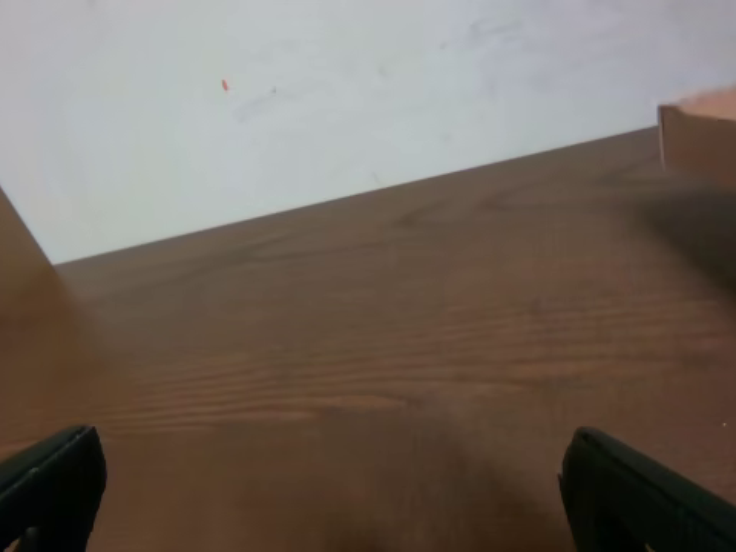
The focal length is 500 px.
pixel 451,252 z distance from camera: 46.4 centimeters.
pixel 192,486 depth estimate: 30.9 centimeters.
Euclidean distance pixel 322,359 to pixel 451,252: 16.2 centimeters.
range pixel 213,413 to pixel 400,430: 14.4 centimeters.
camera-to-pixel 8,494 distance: 6.5 centimeters.
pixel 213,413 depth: 36.1 centimeters.
